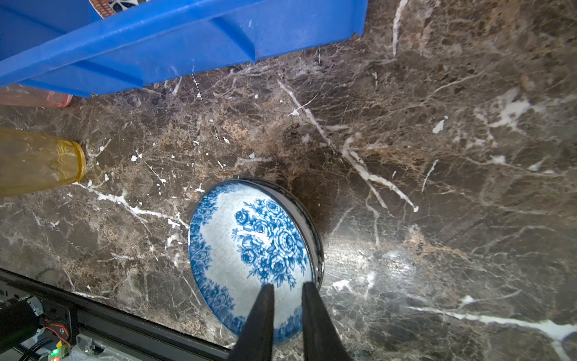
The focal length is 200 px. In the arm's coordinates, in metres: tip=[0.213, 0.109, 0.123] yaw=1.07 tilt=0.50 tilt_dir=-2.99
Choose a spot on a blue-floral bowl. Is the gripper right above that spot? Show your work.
Blue-floral bowl: at (255, 245)
Where the gripper would land: (323, 223)
Offset right in the image ≈ -0.053 m
Offset up in the image ≈ -0.010 m
Image right, in the arm's axes = (cos(yaw), sin(yaw)) = (cos(1.07), sin(1.07)) = (0.480, 0.877)
Image up, in the arm's axes = (-sin(yaw), cos(yaw)) = (-0.877, 0.480)
Move = offset right × image right + offset up × image up = -0.053 × (0.480, 0.877) + (-0.010) × (-0.877, 0.480) = (-0.017, -0.051) m
Target = tip + move = (0.213, 0.109) + (-0.017, -0.051) = (0.196, 0.058) m
Distance to move = √((-0.017)² + (-0.051)²) = 0.054 m
Lined up (within 0.02 m)? 0.054 ≥ 0.02, so no
